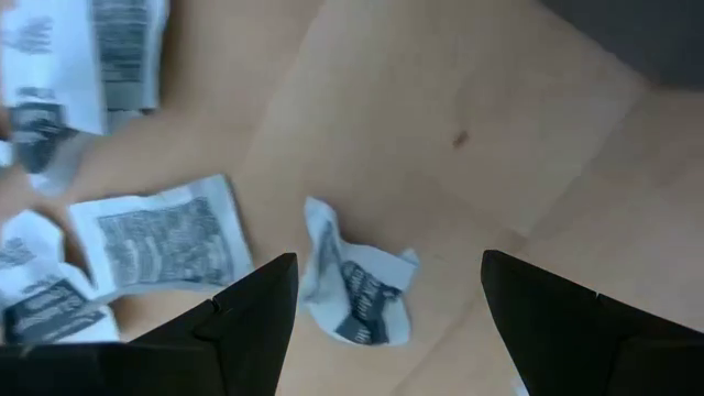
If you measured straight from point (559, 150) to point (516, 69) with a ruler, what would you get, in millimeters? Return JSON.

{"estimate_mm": 28}

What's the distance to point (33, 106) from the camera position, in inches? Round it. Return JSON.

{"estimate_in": 4}

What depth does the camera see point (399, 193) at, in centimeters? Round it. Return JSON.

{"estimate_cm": 11}

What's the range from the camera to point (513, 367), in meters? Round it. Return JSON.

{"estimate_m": 0.13}

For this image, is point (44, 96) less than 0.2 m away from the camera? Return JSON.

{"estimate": true}

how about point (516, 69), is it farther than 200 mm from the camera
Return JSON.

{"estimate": false}

